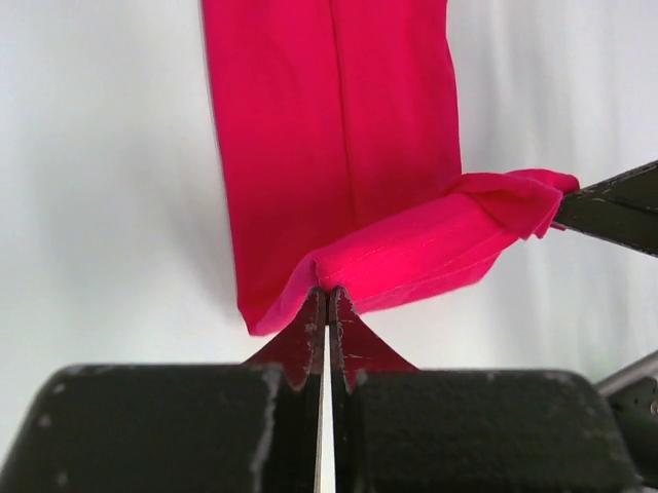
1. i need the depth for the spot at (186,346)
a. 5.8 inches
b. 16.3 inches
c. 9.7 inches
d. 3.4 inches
c
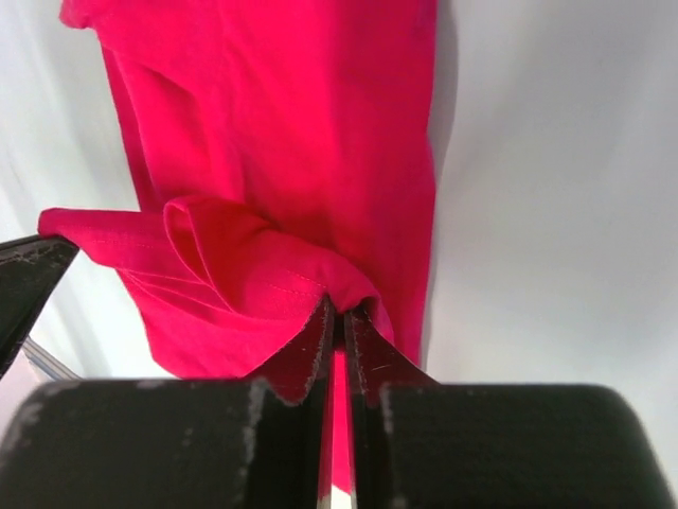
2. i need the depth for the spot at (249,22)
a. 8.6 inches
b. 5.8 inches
b
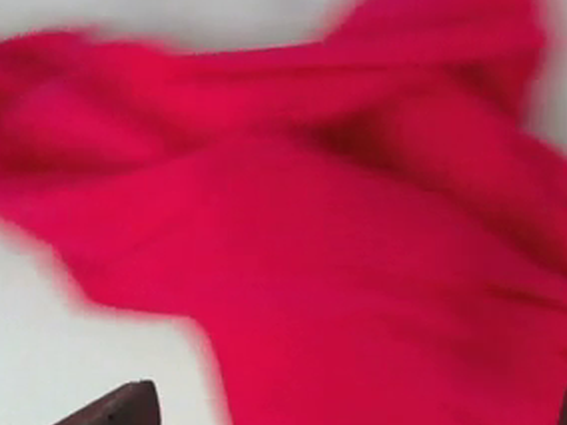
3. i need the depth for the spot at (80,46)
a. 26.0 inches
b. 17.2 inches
b
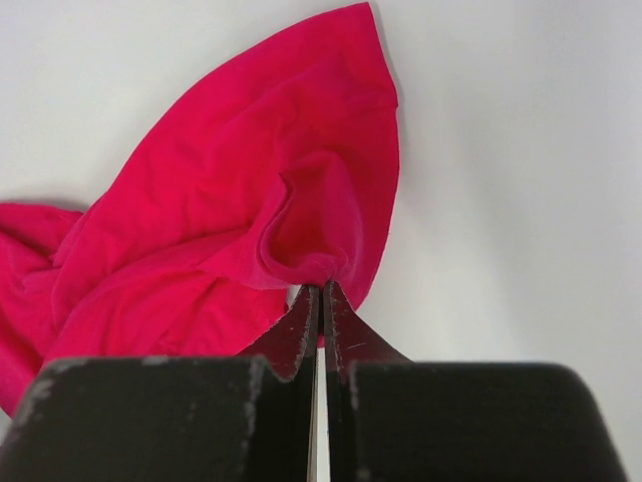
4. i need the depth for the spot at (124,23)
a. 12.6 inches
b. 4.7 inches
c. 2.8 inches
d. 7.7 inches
a
